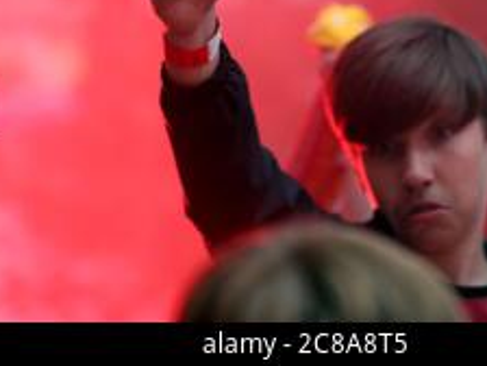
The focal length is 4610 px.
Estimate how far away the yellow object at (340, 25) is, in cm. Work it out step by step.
Edge pixels: (315, 47), (365, 8)
Actual span ≈ 7.9 cm
Span in the image = √((365 - 315)² + (47 - 8)²) = 63 px
Depth = focal length × actual span / span in the image = 4610 × 7.9 / 63 = 578.1 cm
